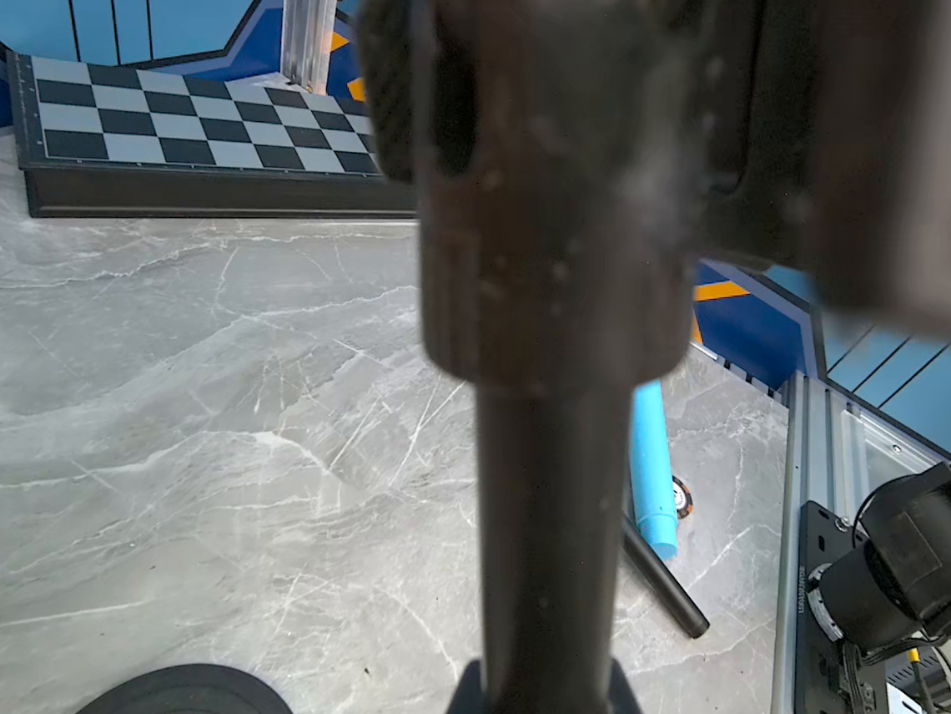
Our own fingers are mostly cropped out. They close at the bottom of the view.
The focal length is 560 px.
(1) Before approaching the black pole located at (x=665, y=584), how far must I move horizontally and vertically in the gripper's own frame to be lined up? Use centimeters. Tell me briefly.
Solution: It's 8.2 cm right and 21.1 cm down.
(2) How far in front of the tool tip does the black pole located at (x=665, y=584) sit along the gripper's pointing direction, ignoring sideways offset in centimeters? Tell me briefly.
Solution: Estimated 22.0 cm.
